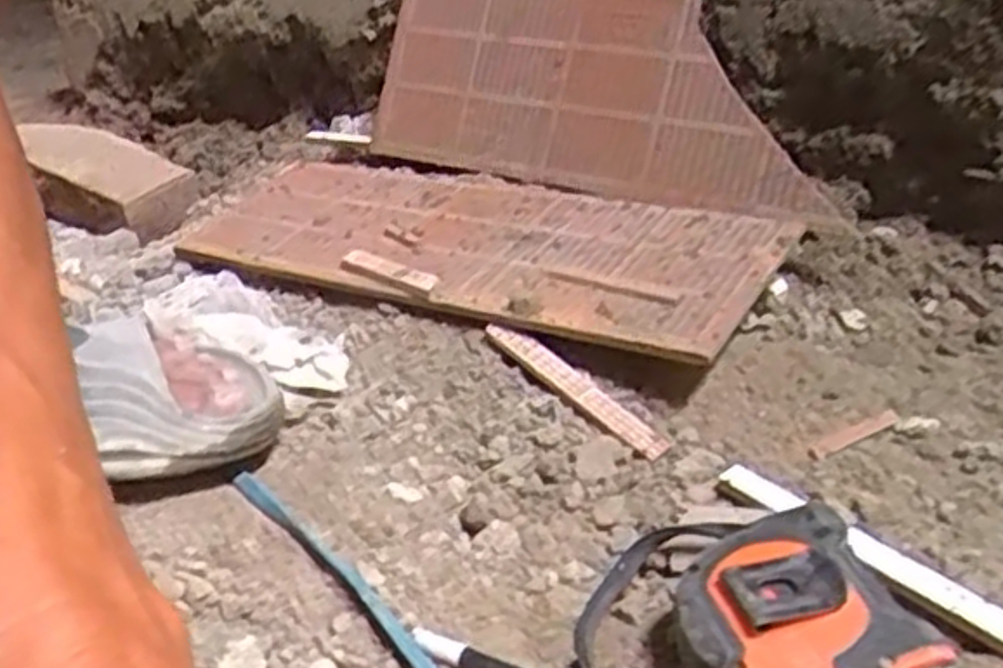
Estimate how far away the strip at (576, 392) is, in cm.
59.4
